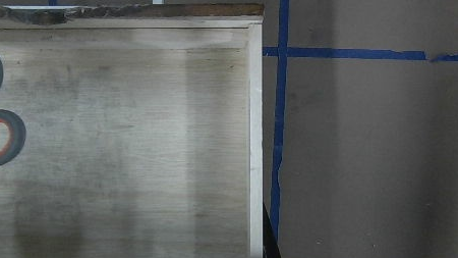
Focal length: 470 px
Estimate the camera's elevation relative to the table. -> approx. 51.4cm
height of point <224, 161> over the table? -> approx. 11.9cm
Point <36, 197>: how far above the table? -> approx. 12.0cm
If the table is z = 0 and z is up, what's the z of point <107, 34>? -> approx. 14.0cm
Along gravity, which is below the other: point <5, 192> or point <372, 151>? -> point <372, 151>
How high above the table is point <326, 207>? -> approx. 0.0cm
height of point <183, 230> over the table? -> approx. 12.4cm
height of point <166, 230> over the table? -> approx. 12.4cm
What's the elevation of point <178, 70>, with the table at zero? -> approx. 11.2cm
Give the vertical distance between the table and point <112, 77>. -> approx. 11.1cm
